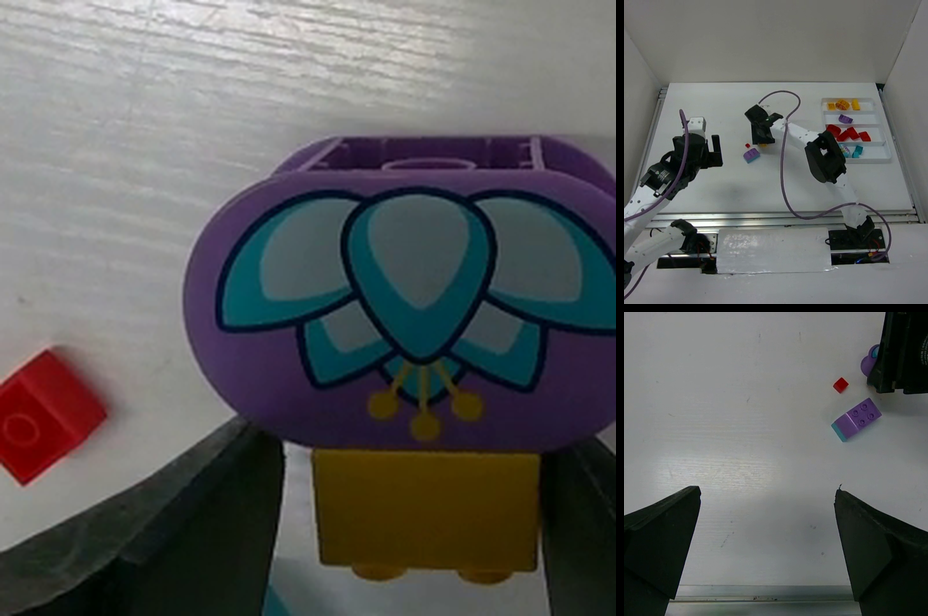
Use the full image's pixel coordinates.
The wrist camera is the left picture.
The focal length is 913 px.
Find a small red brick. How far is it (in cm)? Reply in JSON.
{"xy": [33, 415], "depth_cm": 15.1}
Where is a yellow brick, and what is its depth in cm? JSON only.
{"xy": [427, 510], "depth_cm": 12.7}
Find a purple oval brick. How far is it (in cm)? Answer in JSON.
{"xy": [427, 309], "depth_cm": 11.3}
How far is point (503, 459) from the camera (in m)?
0.123
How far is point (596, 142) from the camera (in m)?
0.139
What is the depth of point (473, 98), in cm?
13.8
